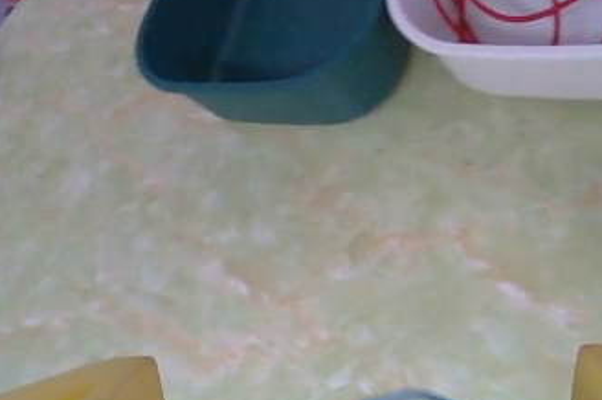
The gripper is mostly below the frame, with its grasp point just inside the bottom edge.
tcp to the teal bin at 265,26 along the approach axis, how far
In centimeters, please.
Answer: 39.1 centimeters
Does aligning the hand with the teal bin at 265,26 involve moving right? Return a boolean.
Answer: false
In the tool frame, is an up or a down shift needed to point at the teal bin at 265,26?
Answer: down
